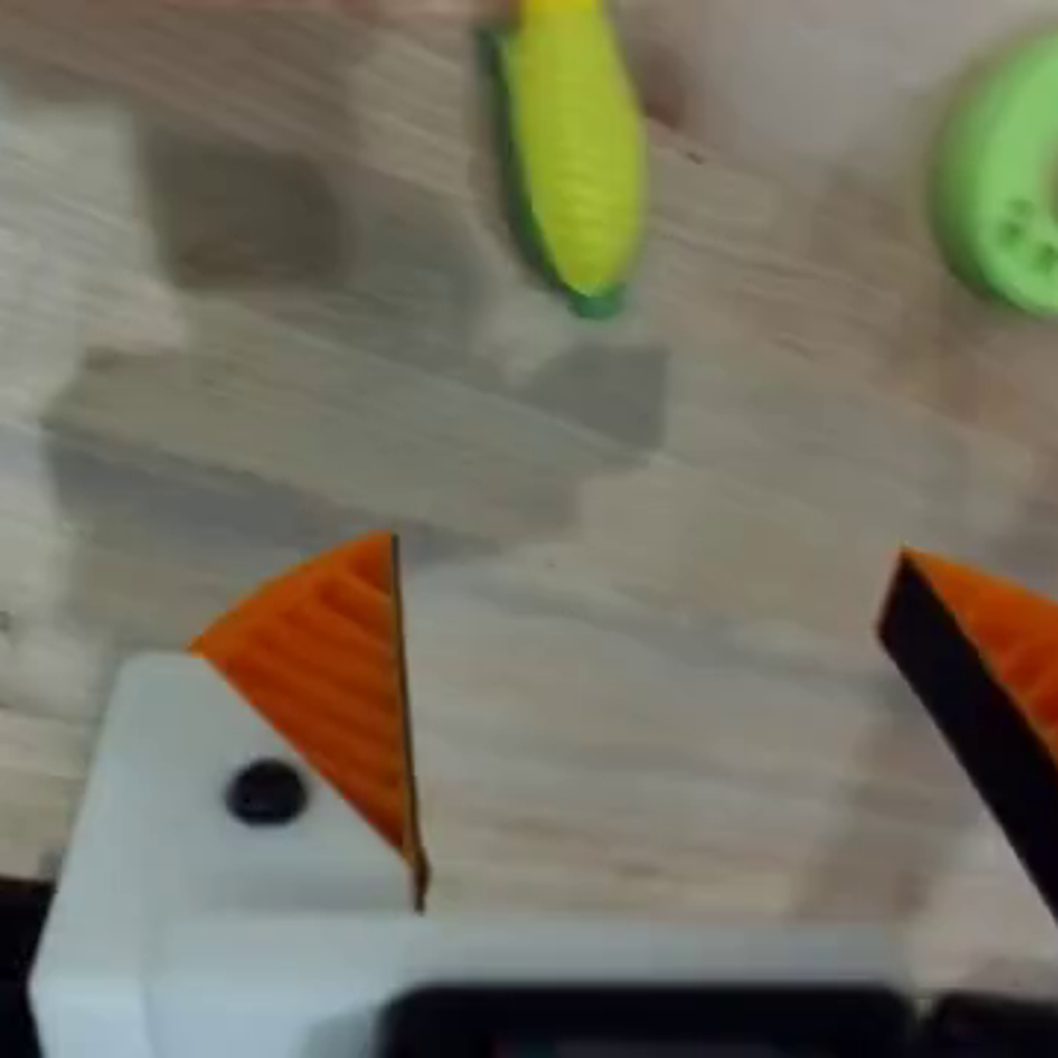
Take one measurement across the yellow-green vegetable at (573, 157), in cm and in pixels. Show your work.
True size ≈ 4.4 cm
Edge pixels: (497, 170), (645, 145)
Size in pixels = √((645 - 497)² + (170 - 145)²) = 150 px
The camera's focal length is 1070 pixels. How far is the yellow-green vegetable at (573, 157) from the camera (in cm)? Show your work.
Distance from the camera = focal length × true size / size in pixels = 1070 × 4.4 / 150 = 31.4 cm
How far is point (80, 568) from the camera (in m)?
0.315
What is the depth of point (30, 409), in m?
0.295
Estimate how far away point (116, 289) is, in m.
0.291
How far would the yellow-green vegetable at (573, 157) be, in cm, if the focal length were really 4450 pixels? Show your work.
Distance from the camera = focal length × true size / size in pixels = 4450 × 4.4 / 150 = 130.5 cm
